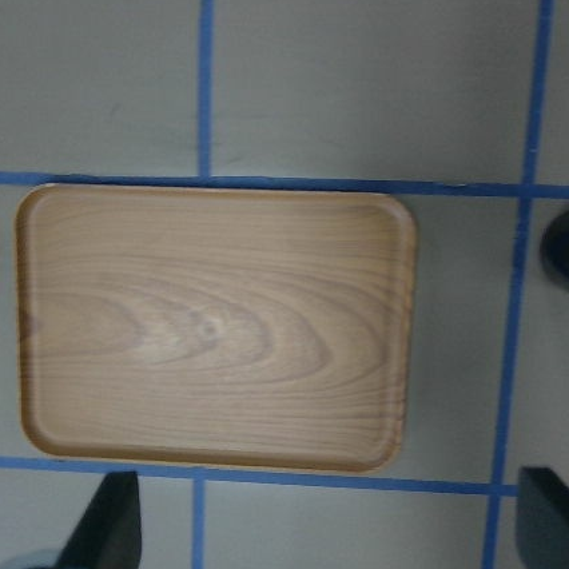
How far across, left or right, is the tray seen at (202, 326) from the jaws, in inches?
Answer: 2.8 inches left
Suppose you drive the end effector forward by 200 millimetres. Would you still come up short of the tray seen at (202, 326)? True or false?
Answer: True
